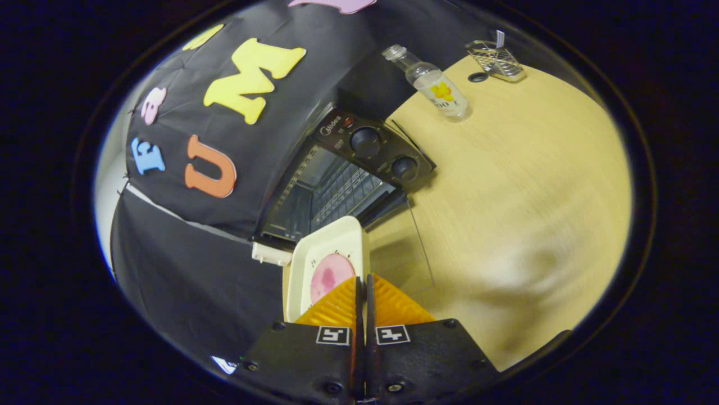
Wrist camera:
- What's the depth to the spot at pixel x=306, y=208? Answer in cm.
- About 49.7 cm from the camera.
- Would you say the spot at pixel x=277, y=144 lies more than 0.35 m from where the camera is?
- Yes.
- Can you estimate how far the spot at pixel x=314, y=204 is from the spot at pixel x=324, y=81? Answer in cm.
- Roughly 43.7 cm in a straight line.
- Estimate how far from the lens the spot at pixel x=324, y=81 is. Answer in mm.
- It's about 420 mm away.
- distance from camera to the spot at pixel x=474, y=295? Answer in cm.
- Roughly 15.6 cm from the viewpoint.
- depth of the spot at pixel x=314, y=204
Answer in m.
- Around 0.499 m.
